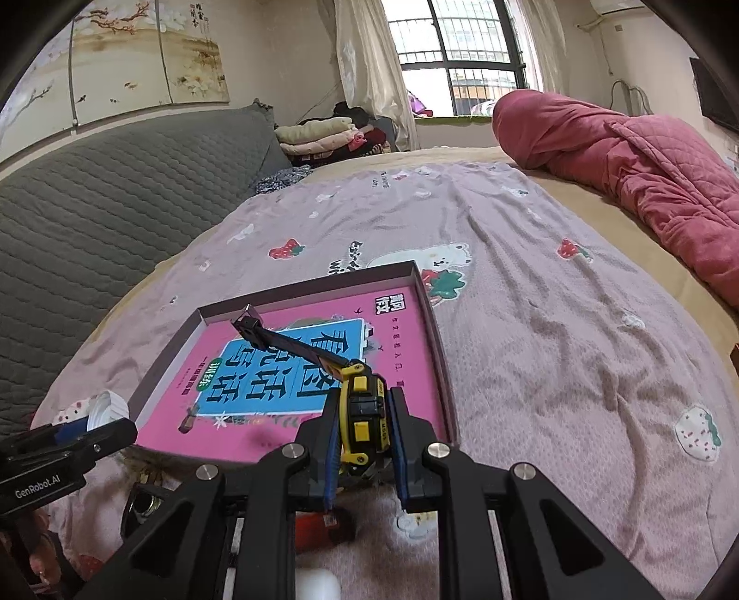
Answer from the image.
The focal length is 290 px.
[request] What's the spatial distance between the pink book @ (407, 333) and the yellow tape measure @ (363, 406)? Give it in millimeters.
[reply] 167 mm.
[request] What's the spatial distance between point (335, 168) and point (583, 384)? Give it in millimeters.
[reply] 1540 mm.
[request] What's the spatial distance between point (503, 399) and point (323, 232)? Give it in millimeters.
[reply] 453 mm.
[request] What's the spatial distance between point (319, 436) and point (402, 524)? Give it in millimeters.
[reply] 97 mm.
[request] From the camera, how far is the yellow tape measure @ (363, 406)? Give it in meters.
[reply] 0.095 m.
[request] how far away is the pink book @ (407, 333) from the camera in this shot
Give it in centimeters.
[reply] 25.6 cm.
